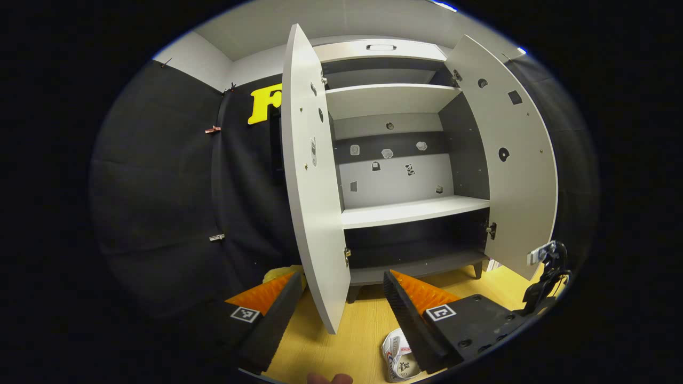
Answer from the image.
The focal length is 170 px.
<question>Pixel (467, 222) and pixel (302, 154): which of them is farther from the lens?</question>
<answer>Pixel (467, 222)</answer>
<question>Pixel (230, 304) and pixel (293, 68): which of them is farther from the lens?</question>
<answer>Pixel (293, 68)</answer>
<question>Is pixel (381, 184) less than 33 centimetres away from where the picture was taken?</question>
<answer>No</answer>
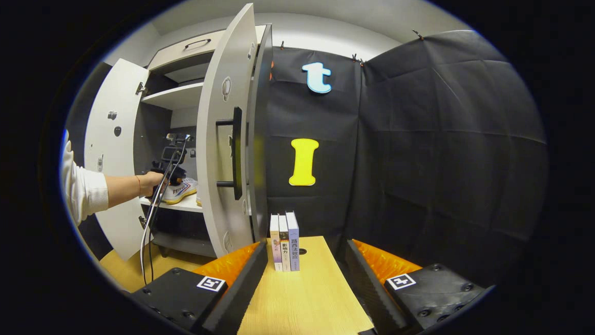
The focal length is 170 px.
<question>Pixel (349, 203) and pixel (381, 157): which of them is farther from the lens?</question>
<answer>Pixel (349, 203)</answer>
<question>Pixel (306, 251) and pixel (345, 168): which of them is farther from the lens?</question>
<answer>Pixel (345, 168)</answer>
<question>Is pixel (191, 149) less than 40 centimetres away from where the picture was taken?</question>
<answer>No</answer>
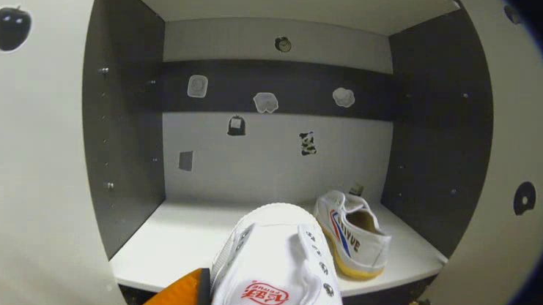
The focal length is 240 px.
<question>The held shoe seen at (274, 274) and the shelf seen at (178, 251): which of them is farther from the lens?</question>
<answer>The shelf</answer>
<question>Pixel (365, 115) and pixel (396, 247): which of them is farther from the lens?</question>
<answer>Pixel (365, 115)</answer>
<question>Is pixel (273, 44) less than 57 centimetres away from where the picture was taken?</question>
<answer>Yes</answer>
